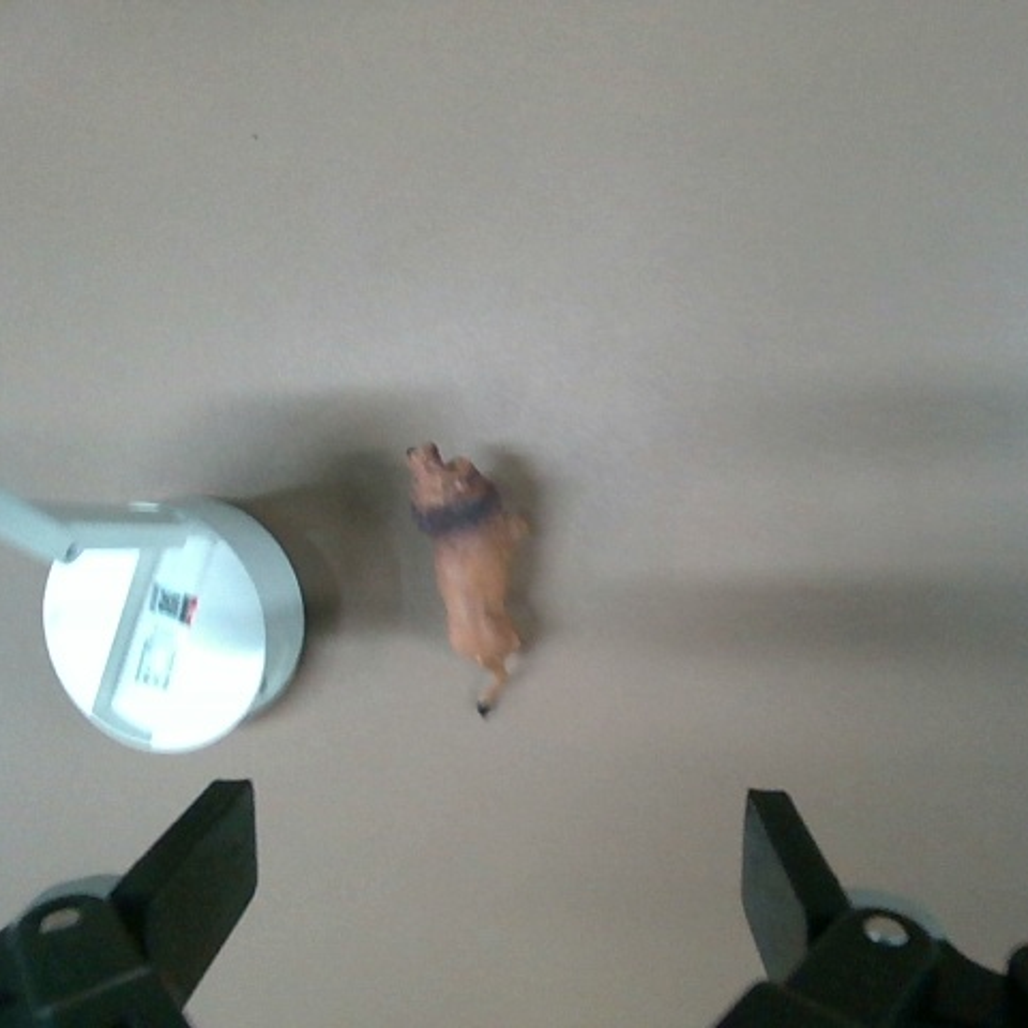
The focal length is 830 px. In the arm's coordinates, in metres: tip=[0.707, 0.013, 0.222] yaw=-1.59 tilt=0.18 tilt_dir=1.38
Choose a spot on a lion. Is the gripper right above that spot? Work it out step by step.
Lion: pixel (476, 572)
Spot straight below the gripper: (617, 630)
Offset right in the picture: about -0.050 m
Offset up in the picture: about 0.033 m
Picture right, in the arm's axes = (cos(yaw), sin(yaw)) = (cos(-1.59), sin(-1.59)) = (-0.019, -1.000)
Picture up, in the arm's axes = (-sin(yaw), cos(yaw)) = (1.000, -0.019)
Move = offset right * picture right + offset up * picture up = -0.050 * (-0.019, -1.000) + 0.033 * (1.000, -0.019) = (0.034, 0.049) m
Target = tip + move = (0.707, 0.013) + (0.034, 0.049) = (0.741, 0.062) m
Length of the move = sqrt(0.034^2 + 0.049^2) = 0.060 m
Lined up (within 0.02 m)? 0.060 >= 0.02, so no
